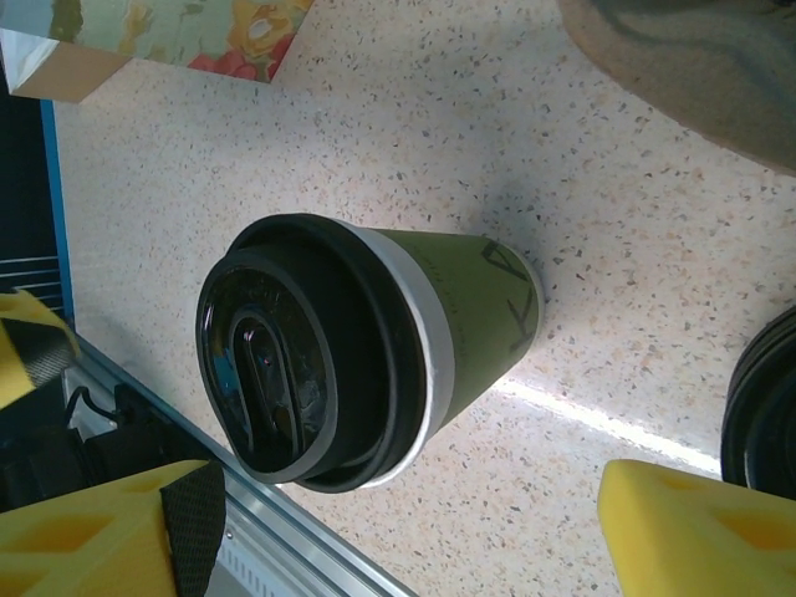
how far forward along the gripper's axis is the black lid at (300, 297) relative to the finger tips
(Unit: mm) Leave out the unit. 46
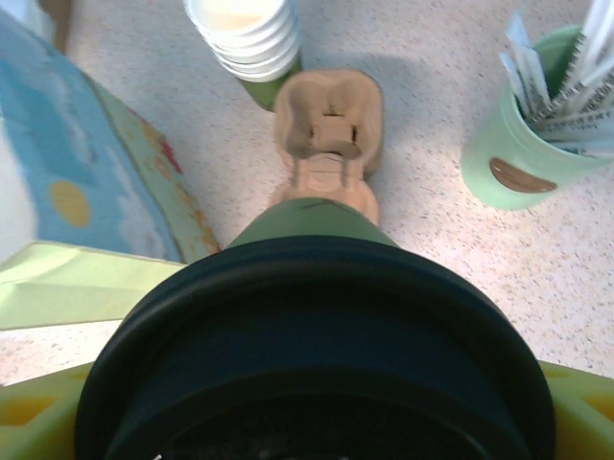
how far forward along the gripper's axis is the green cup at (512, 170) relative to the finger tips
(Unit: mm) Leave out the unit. 245
